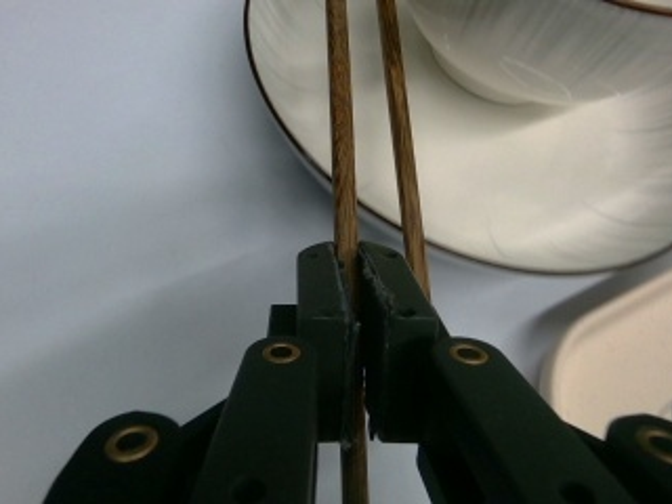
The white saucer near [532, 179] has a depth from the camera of 7.0 inches.
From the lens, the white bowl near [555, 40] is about 5.1 inches away.
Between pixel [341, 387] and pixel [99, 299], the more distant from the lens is pixel [99, 299].
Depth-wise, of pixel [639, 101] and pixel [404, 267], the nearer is pixel [404, 267].
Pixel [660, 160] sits 7.2 inches from the camera.
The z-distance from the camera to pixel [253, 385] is 2.5 inches.
